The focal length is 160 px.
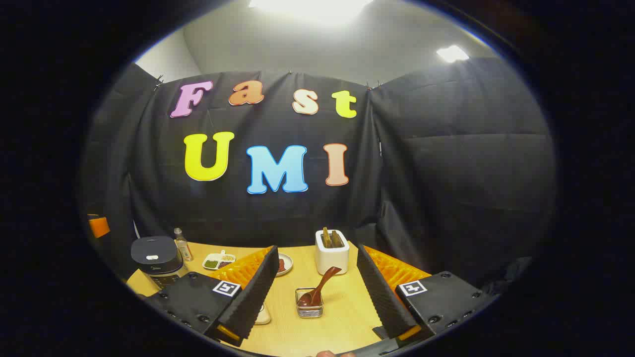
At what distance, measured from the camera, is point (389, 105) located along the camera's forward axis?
100.8cm

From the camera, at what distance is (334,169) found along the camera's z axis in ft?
3.396

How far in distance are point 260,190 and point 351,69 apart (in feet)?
5.050

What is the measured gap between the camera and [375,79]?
124.5 cm

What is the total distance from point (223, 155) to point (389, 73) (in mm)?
1725

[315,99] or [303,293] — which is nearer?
[303,293]

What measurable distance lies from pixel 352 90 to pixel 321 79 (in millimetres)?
290

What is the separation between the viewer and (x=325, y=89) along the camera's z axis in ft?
3.458

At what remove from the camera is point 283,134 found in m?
0.922

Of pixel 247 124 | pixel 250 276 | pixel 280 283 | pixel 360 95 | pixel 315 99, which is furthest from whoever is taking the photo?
pixel 360 95

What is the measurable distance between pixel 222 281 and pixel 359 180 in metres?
1.083

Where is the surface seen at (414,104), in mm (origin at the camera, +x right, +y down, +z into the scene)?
(638, -591, 800)

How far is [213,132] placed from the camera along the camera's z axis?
75.4 cm

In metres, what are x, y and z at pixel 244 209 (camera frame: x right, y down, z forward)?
(-0.427, 0.178, 0.838)

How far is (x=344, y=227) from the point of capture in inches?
41.78

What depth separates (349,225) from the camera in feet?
3.528

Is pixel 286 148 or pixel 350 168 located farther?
pixel 350 168

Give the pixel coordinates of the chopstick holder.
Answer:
(309,303)
